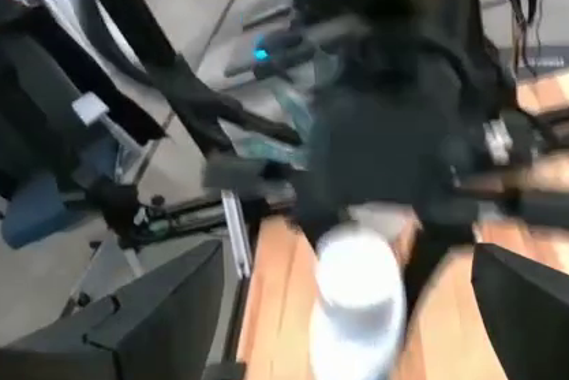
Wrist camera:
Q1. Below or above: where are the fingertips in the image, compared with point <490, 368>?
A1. above

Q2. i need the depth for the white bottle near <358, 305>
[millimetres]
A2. 146

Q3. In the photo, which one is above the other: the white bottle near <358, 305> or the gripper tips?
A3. the gripper tips

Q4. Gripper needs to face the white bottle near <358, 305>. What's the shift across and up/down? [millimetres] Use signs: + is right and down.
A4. (5, 33)

